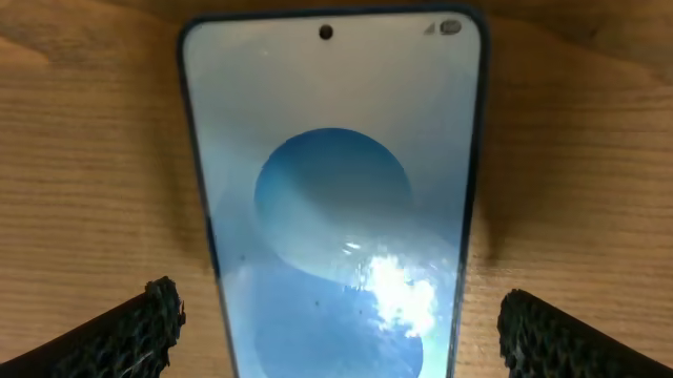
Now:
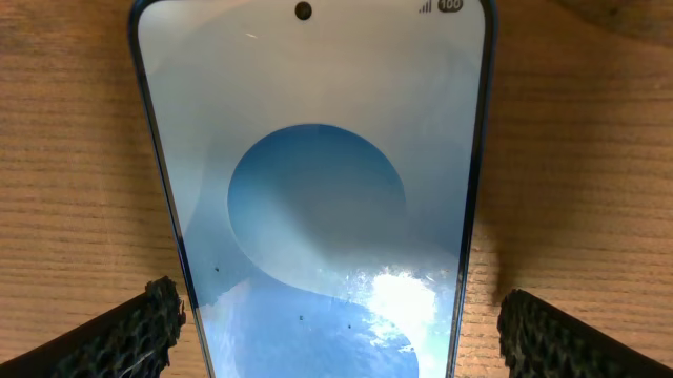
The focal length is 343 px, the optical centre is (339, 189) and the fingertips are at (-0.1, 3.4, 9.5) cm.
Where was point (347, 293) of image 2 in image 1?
[359, 280]
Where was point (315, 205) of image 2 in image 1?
[332, 199]
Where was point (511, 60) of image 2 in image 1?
[504, 73]
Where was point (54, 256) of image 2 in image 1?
[95, 246]
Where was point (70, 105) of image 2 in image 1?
[117, 112]
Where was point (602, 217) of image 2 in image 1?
[589, 214]
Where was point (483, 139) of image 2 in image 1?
[479, 143]
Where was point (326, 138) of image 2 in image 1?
[344, 140]
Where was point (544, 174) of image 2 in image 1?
[536, 175]
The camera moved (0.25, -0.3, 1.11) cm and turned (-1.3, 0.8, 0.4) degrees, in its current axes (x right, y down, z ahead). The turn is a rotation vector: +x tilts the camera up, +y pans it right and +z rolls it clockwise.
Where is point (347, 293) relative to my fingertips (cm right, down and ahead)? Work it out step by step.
Same point in image 1: (359, 280)
Lens distortion: small
With the camera's turn undone = (359, 280) rotated by (1.3, -0.8, -0.4) degrees = (355, 272)
Shift in y = 272 - 293 = -21 px
Pixels from centre = 272 - 189 = 83 px
Depth = (focal length · move down - pixels from centre · move ahead) / shift = (343 · (-0.3) - 83 · 1.11) / (-21) = (-102.9 - 92.13) / (-21) = -195.03 / (-21) = 9.3 cm
Right of the camera = (x - centre x) · depth / focal length = (347 - 339) · 9.3 / 343 = 0.2 cm
Down from the camera = (y - centre y) · depth / focal length = (293 - 189) · 9.3 / 343 = 2.8 cm
Offset = (right, down, depth) - fingertips = (0.2, 2.8, 9.3) - (-0.1, 3.4, 9.5) = (0.3, -0.6, -0.2) cm
Between the fingers? yes
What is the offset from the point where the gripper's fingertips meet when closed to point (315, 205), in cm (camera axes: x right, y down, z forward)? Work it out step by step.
Same point in image 1: (332, 199)
Lens distortion: small
With the camera's turn undone = (332, 199) rotated by (1.3, -0.8, -0.4) degrees = (327, 191)
Shift in y = 191 - 205 = -14 px
Pixels from centre = 191 - 189 = 2 px
Depth = (focal length · move down - pixels from centre · move ahead) / shift = (343 · (-0.3) - 2 · 1.11) / (-14) = (-102.9 - 2.22) / (-14) = -105.12 / (-14) = 7.5 cm
Right of the camera = (x - centre x) · depth / focal length = (315 - 339) · 7.5 / 343 = -0.5 cm
Down from the camera = (y - centre y) · depth / focal length = (205 - 189) · 7.5 / 343 = 0.3 cm
Offset = (right, down, depth) - fingertips = (-0.5, 0.3, 7.5) - (-0.1, 3.4, 9.5) = (-0.4, -3.1, -2.0) cm
Between the fingers? no
